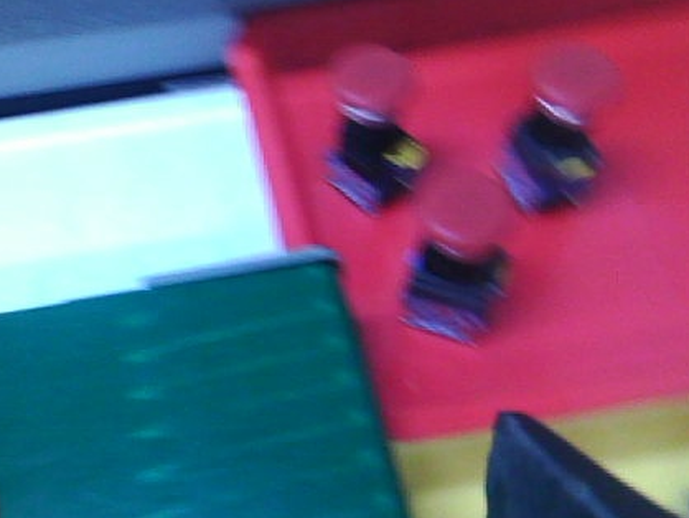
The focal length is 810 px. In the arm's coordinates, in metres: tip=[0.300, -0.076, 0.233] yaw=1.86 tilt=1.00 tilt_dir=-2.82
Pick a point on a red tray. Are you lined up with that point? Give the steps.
Red tray: at (635, 301)
Where the gripper would land if it went straight down: below the picture
Offset right in the picture ≈ 0.167 m
Offset up in the picture ≈ 0.164 m
Picture right, in the arm's axes = (cos(yaw), sin(yaw)) = (cos(1.86), sin(1.86)) = (-0.285, 0.958)
Picture up, in the arm's axes = (-sin(yaw), cos(yaw)) = (-0.958, -0.285)
Move = offset right × picture right + offset up × picture up = 0.167 × (-0.285, 0.958) + 0.164 × (-0.958, -0.285) = (-0.205, 0.113) m
New position = tip + move = (0.300, -0.076) + (-0.205, 0.113) = (0.095, 0.037) m
Distance to move = √((-0.205)² + 0.113²) = 0.234 m
Lined up (within 0.02 m)? 0.234 ≥ 0.02, so no
